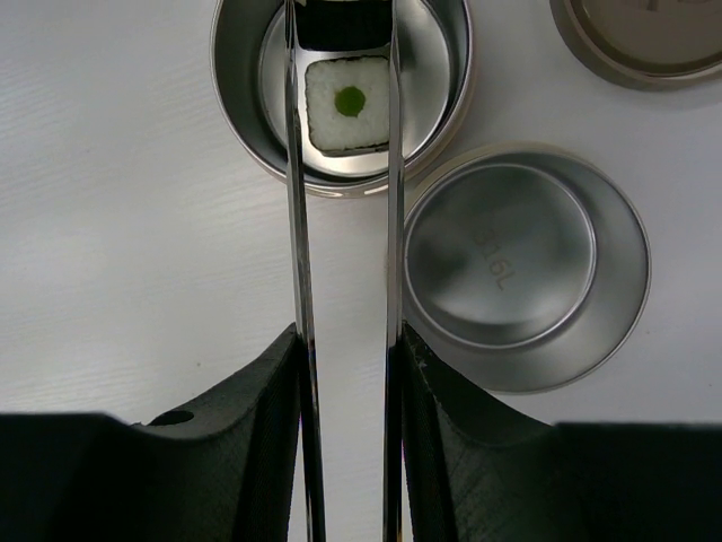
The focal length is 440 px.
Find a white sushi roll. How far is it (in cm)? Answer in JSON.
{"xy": [346, 90], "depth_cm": 20.3}
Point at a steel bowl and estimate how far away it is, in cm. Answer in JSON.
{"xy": [527, 248], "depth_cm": 23.2}
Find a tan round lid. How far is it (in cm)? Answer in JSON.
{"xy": [637, 42], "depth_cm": 20.6}
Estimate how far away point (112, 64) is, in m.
0.246
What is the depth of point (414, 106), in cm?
22.6
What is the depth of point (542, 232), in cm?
23.0
